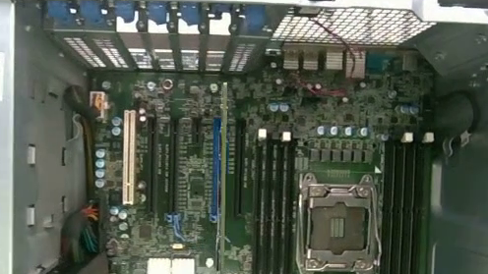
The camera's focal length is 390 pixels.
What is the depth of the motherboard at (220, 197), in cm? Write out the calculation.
Actual size ≈ 31.4 cm
Edges: (98, 193), (426, 205)
Apparent size = √((426 − 98)² + (205 − 193)²) = 328 px
Distance = focal length × actual size / apparent size = 390 × 31.4 / 328 = 37.3 cm
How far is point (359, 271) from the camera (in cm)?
37.2
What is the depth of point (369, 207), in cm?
36.4
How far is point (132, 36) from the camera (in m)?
0.266
